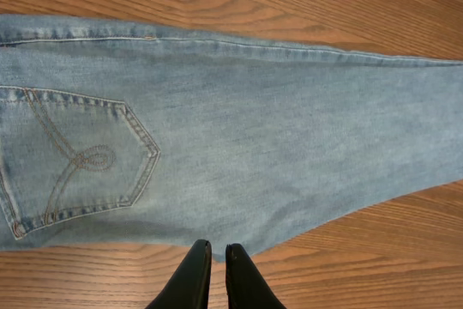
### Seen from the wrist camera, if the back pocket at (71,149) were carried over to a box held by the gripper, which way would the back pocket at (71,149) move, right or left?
Right.

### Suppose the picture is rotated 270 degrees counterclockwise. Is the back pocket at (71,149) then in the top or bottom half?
Top.

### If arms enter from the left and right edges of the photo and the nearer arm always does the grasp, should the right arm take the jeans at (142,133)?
No.

